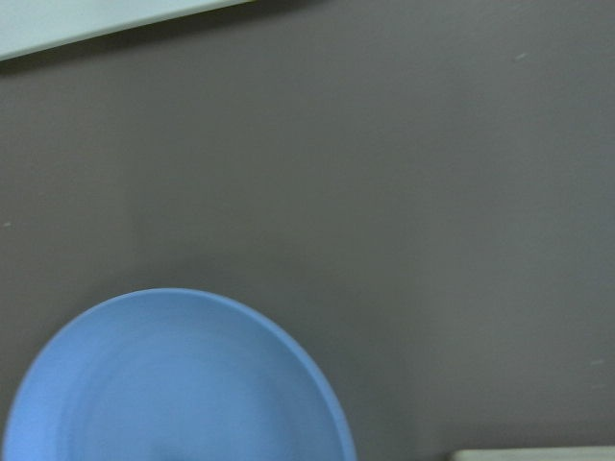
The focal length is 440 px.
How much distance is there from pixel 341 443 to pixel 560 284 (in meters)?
0.151

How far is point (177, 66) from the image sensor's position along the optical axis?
293 millimetres

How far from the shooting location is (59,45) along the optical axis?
31.1 cm

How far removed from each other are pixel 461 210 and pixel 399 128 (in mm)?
61

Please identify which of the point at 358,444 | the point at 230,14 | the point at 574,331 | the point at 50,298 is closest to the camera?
the point at 574,331

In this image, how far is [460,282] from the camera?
0.839 ft

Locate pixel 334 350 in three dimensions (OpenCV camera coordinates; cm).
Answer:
(1.6, 7.3, 26.9)

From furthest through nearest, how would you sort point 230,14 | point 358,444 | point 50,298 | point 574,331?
point 50,298, point 230,14, point 358,444, point 574,331

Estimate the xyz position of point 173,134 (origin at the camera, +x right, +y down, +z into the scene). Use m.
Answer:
(-0.089, -0.062, 0.293)

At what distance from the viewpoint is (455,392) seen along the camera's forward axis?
255 mm

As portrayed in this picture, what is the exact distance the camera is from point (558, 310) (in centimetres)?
24.5

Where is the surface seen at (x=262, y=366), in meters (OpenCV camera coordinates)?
(-0.028, 0.084, 0.270)

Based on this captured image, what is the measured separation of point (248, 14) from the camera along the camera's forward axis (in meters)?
0.284

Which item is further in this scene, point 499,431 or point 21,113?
point 21,113

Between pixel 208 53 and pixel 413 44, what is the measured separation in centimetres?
13.0

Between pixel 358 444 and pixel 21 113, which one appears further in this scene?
pixel 21 113

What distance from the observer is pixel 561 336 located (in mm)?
245

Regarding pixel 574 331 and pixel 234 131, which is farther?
pixel 234 131

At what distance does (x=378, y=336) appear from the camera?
0.264 meters

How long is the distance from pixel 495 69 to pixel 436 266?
11.8 centimetres

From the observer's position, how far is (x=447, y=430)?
0.837 ft

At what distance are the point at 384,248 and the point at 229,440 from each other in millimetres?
154

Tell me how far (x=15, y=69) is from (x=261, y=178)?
202 mm
